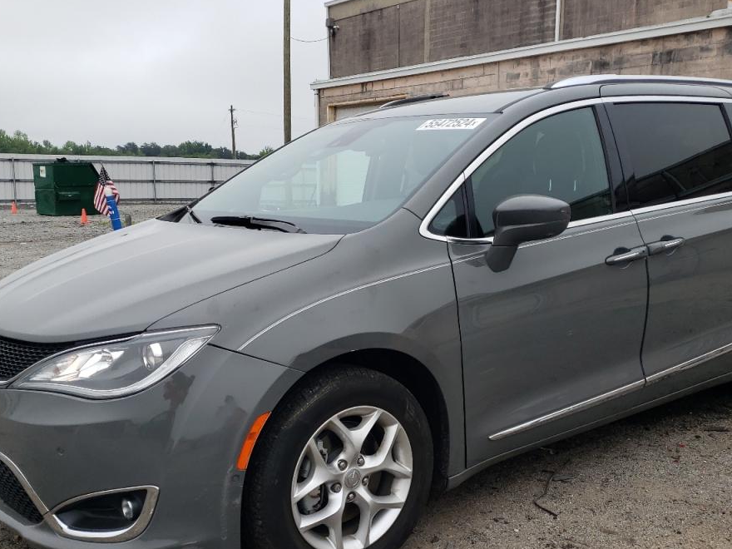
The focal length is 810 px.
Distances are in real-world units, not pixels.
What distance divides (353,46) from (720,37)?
24648 millimetres

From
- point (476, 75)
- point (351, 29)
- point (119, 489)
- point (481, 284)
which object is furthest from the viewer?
point (351, 29)

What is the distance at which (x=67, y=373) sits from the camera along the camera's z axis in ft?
8.30

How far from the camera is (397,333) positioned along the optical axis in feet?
9.26

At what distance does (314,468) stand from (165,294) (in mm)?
758

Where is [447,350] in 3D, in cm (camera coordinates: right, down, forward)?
(30, 28, 297)

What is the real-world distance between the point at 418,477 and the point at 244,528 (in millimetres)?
667

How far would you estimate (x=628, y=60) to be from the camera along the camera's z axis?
43.0ft

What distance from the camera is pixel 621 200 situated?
11.9 ft

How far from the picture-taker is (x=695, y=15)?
22.7m

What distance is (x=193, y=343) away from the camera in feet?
8.28

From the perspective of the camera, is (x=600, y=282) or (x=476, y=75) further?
(x=476, y=75)

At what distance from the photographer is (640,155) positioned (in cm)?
380

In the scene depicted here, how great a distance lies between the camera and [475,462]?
3.15m

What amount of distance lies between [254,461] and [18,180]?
34.5m

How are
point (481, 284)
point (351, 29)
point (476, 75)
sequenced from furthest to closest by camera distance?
point (351, 29) > point (476, 75) > point (481, 284)

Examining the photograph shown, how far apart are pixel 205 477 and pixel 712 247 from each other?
2.73 metres

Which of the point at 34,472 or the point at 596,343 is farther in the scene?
the point at 596,343

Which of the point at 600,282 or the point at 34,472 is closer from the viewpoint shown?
the point at 34,472

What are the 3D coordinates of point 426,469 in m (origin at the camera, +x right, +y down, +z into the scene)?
(0.22, 0.73, 2.97)

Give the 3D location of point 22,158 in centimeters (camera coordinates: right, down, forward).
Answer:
(-1413, -475, 3439)

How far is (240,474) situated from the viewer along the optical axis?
2540 millimetres

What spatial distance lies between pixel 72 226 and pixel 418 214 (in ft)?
64.8
